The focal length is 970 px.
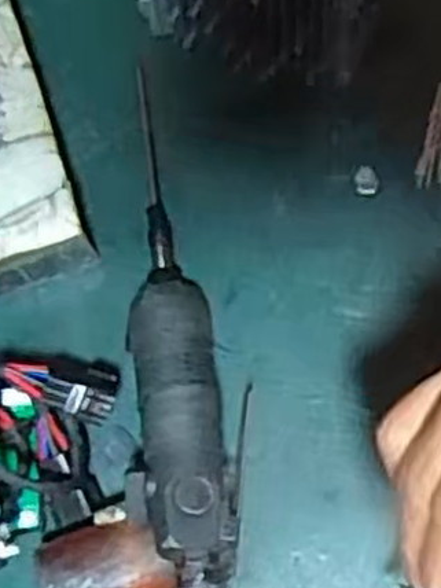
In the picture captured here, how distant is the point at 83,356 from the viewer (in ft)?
1.858

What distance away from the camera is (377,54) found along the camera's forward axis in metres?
0.619

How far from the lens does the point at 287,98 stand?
23.94 inches

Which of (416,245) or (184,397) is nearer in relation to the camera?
(184,397)

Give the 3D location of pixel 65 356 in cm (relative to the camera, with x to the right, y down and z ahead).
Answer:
(-9.0, 3.6, 56.7)

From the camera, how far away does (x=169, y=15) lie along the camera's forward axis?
541mm

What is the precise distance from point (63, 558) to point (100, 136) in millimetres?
254

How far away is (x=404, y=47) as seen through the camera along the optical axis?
2.047 feet

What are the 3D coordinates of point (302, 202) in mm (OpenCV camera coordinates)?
(50, -55, 584)

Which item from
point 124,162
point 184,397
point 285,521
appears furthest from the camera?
point 124,162

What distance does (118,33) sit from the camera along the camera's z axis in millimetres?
619

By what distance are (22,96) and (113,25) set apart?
102 millimetres

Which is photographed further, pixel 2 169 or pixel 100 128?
pixel 100 128

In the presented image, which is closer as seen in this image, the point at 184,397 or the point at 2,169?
the point at 184,397

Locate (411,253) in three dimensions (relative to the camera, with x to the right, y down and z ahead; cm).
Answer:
(11.0, -2.4, 56.0)

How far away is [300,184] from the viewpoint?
590 mm

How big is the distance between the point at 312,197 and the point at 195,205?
2.78 inches

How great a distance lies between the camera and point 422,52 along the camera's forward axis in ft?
2.033

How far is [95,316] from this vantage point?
1.880 ft

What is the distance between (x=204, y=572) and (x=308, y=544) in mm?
97

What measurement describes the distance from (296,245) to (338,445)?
119 mm

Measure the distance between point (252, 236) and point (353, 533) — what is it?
7.06 inches

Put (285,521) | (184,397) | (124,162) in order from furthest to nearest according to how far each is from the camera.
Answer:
(124,162) → (285,521) → (184,397)
